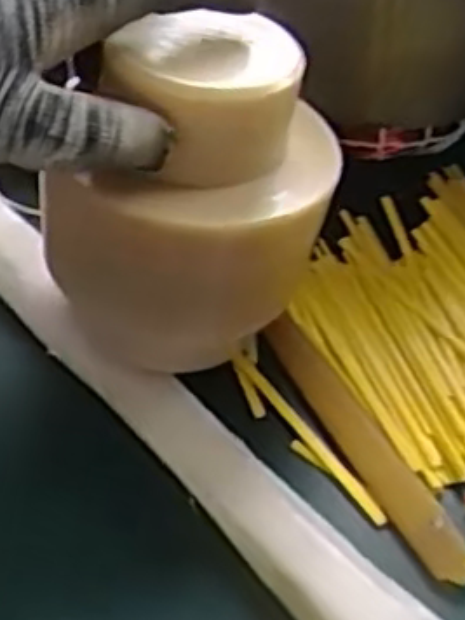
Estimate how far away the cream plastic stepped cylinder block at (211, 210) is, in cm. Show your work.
Edge pixels: (189, 11), (189, 373)
Actual span ≈ 13.6 cm
Apparent span = 373 − 11 = 362 px
Focal length ≈ 1060 px
Distance from the camera = focal length × actual span ÷ apparent span = 1060 × 13.6 ÷ 362 = 39.8 cm
